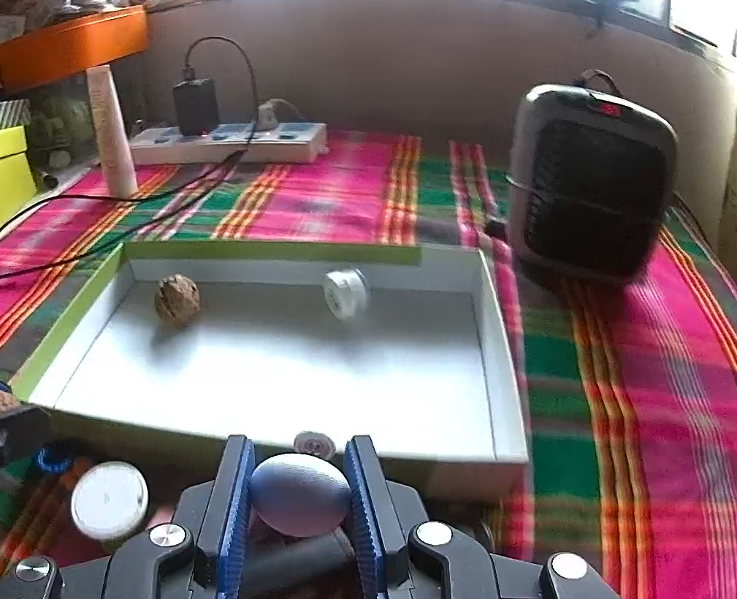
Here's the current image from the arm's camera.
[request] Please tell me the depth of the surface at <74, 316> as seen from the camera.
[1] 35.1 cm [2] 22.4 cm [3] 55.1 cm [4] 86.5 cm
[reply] 2
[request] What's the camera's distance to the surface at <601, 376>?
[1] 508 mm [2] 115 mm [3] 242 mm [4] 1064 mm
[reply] 3
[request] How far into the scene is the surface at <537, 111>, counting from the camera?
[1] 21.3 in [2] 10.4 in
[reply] 2
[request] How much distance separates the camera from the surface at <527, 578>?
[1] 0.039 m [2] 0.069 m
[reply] 2
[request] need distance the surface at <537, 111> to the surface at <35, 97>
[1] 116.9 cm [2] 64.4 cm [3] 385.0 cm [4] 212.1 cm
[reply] 2
